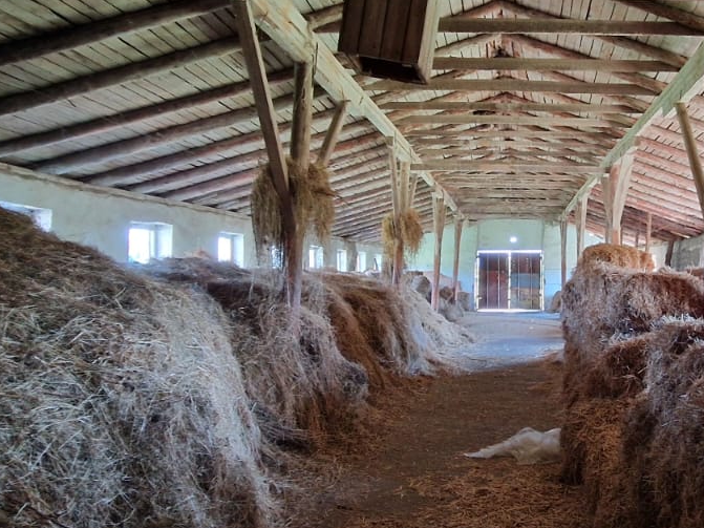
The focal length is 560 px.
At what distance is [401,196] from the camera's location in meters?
9.52

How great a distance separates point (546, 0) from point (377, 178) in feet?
26.5

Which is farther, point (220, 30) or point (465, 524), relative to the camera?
point (220, 30)

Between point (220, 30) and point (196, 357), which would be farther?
point (220, 30)

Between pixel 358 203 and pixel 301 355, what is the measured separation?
11125mm

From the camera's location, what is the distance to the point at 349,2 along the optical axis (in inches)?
83.5

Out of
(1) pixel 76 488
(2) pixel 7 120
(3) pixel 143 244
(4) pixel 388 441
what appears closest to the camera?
(1) pixel 76 488

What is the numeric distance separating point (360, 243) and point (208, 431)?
20.0m

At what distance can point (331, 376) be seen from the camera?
5.27 meters

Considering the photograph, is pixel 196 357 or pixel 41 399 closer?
pixel 41 399

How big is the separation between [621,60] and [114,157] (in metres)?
6.19

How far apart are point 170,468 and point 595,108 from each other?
6.18 meters

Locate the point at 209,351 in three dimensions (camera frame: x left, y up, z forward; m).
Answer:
(0.71, -0.50, 3.63)

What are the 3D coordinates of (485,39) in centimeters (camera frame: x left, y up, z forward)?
(-166, 273, 662)

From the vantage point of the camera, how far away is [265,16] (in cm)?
429

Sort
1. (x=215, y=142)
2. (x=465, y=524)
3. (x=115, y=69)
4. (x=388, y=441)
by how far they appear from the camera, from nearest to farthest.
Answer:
1. (x=465, y=524)
2. (x=388, y=441)
3. (x=115, y=69)
4. (x=215, y=142)

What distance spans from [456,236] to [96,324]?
13.6 m

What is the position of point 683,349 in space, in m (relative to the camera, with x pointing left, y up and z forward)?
(-1.76, -0.46, 2.62)

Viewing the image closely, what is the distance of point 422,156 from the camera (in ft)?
37.7

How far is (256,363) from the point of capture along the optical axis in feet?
14.8

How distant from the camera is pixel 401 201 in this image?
9.55 meters

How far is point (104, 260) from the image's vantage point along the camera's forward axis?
11.5 feet

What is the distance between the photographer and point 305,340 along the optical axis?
5.34 metres
